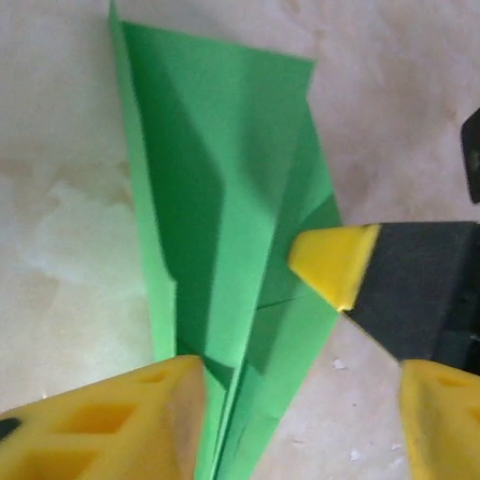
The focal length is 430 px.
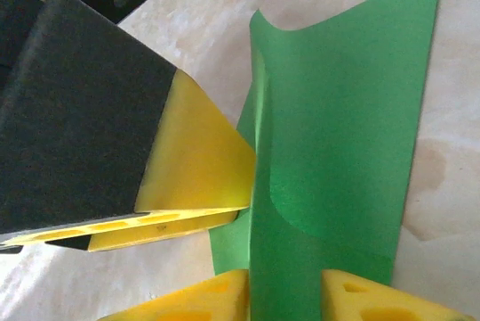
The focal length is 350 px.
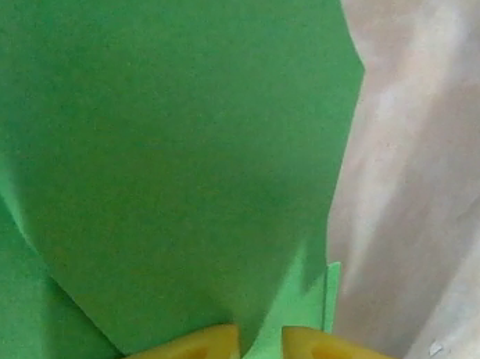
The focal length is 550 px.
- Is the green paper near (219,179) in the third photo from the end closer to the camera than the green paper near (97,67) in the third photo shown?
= No.
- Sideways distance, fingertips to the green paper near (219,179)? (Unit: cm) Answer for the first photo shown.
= left: 2.6
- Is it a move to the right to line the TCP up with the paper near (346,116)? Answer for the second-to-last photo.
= Yes.
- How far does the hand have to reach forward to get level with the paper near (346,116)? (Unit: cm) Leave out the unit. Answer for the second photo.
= 5.4
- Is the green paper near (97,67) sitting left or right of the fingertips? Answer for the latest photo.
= left
